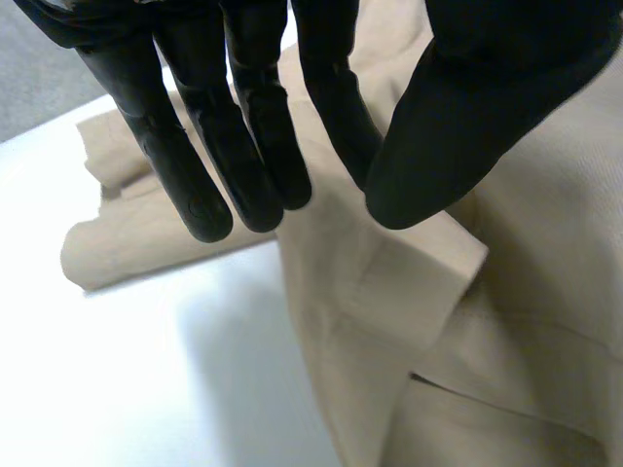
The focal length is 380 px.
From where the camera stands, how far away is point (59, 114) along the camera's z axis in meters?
0.64

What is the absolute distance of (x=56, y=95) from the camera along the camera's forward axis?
2.078 feet

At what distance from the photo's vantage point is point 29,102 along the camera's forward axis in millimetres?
617

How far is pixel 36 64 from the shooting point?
1.977ft
